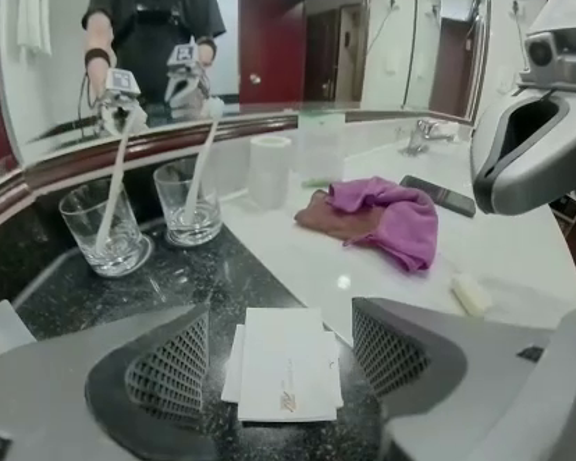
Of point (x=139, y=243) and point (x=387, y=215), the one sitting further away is point (x=387, y=215).
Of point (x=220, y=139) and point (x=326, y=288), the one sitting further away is point (x=220, y=139).
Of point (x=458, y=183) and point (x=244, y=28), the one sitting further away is point (x=244, y=28).
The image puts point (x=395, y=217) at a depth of 26.9 cm.
